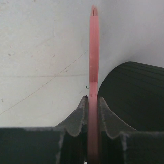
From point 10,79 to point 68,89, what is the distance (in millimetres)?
108

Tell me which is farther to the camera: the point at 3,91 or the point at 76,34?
the point at 76,34

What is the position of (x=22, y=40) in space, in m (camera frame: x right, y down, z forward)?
(-0.090, -0.063, 0.233)

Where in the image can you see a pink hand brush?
[93,51]

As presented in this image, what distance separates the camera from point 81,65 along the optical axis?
30.0cm

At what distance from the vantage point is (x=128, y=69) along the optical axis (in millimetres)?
323

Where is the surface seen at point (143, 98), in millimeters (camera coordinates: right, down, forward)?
(112, 31, 260)

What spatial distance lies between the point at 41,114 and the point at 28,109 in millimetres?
28

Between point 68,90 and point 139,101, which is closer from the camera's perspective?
point 139,101

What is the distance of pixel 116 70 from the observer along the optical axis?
1.115 ft

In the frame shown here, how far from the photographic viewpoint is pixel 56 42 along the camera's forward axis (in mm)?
258

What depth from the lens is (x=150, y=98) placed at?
0.814 ft

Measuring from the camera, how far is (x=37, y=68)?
0.258 m

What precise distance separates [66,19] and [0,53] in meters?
0.115

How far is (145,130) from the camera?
0.795ft

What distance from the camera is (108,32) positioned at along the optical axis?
0.998 feet

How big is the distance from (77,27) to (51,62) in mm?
79

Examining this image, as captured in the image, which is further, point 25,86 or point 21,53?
point 25,86
